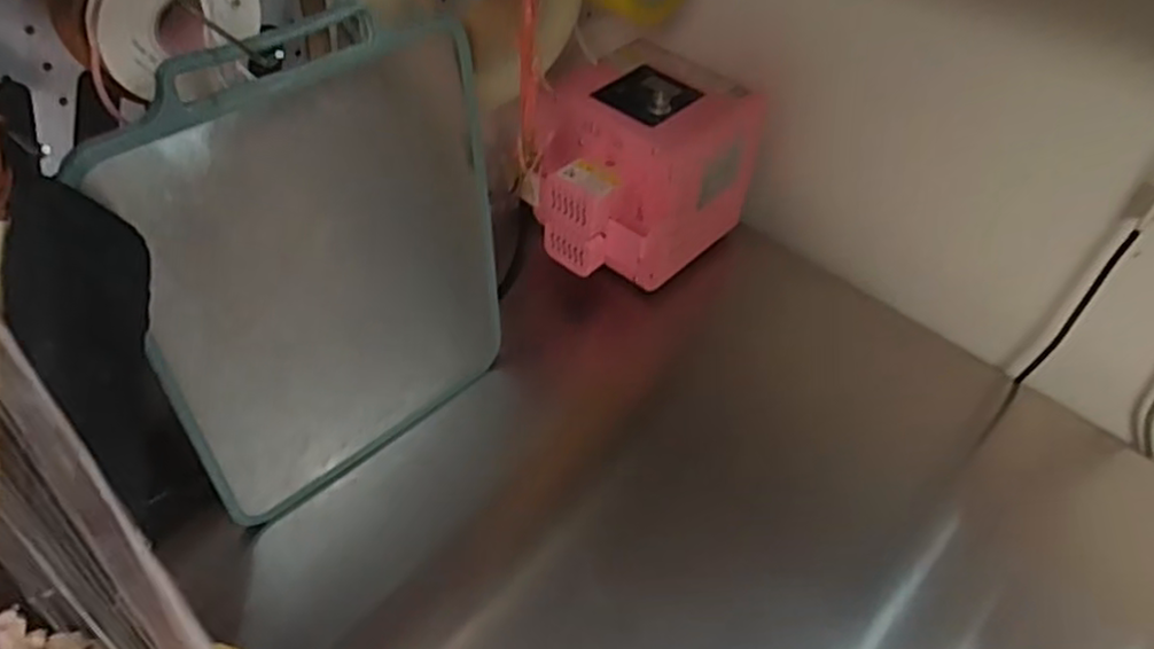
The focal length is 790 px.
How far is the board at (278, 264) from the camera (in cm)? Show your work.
Endpoints: (170, 58), (366, 458)
Physical size ≈ 33.9 cm
Size in pixels = √((366 - 170)² + (458 - 58)²) = 445 px
Distance = focal length · physical size / size in pixels = 790 · 33.9 / 445 = 60.2 cm
